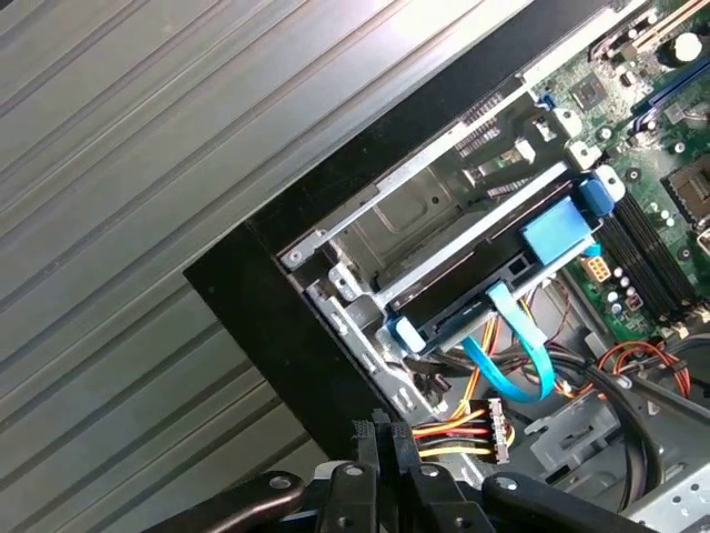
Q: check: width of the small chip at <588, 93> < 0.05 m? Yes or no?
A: Yes
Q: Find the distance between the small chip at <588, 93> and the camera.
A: The depth is 0.327 m.
